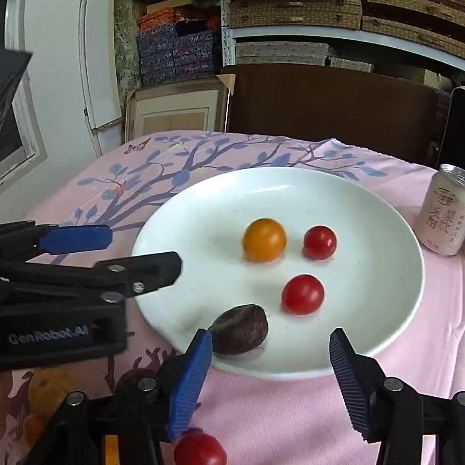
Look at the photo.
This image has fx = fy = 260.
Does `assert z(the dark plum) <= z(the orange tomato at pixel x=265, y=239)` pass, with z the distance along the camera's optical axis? yes
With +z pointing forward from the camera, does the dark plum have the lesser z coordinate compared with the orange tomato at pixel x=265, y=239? yes
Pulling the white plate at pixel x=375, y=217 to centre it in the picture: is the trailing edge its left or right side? right
